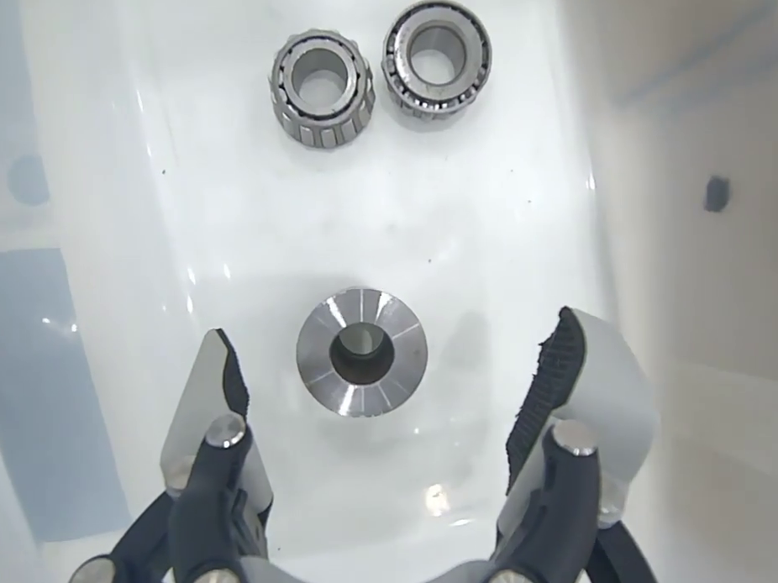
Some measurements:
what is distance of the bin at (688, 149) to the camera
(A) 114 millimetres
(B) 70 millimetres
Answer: A
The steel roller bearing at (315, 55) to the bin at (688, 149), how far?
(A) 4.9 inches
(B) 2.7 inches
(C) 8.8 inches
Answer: A
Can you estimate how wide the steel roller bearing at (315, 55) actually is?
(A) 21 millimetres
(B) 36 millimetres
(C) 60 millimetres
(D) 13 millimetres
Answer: B
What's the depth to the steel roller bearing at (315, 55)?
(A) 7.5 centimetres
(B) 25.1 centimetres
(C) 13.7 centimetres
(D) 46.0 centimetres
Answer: C
